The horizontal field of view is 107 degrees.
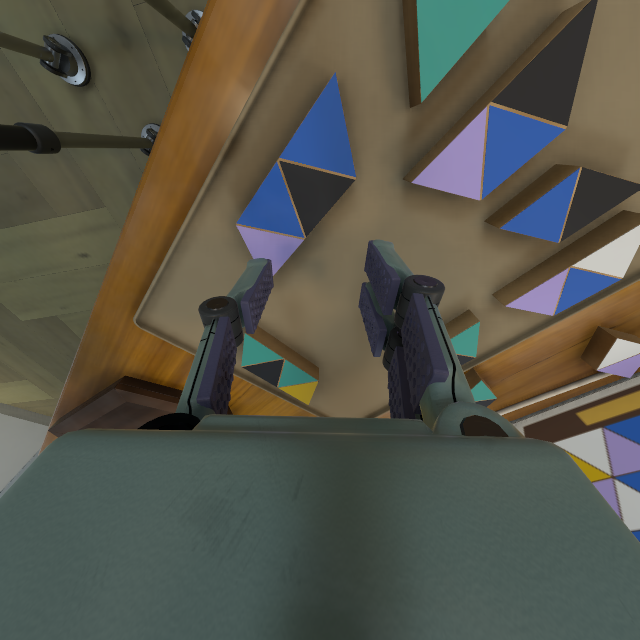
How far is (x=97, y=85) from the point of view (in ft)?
2.21

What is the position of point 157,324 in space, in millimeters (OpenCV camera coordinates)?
(-167, 5, 240)

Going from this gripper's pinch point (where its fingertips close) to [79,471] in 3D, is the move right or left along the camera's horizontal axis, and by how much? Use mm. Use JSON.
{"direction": "left", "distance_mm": 32}

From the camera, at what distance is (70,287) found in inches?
42.12

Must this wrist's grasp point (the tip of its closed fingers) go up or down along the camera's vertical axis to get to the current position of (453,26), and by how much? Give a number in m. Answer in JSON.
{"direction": "up", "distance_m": 0.118}

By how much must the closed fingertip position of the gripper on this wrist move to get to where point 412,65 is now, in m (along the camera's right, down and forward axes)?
(0.050, -0.116, -0.007)

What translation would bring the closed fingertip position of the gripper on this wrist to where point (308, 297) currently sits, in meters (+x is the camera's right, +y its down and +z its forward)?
(-0.010, -0.004, 0.091)

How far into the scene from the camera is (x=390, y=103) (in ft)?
0.46

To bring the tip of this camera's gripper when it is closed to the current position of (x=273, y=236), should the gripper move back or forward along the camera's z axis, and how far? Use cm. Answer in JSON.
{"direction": "forward", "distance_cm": 3.7}

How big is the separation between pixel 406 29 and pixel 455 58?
0.03 metres

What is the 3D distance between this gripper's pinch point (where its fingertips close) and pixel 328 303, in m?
0.10

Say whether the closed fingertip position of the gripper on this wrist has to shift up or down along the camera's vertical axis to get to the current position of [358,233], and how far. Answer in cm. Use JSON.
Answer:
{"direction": "up", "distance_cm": 5.1}

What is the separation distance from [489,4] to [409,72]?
36 millimetres

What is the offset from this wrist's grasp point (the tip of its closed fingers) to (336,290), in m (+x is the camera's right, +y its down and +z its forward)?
(0.017, -0.010, 0.086)

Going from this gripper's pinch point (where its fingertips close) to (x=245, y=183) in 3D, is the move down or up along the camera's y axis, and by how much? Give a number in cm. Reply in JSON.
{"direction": "up", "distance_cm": 7.8}

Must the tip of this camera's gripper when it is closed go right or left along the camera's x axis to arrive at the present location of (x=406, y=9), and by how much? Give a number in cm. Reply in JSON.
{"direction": "right", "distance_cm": 4.3}

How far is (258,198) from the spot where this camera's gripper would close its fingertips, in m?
0.08

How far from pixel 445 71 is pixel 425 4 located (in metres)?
0.03

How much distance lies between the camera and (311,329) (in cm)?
24.3

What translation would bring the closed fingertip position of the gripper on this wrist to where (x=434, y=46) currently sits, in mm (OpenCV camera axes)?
(56, -113, -17)
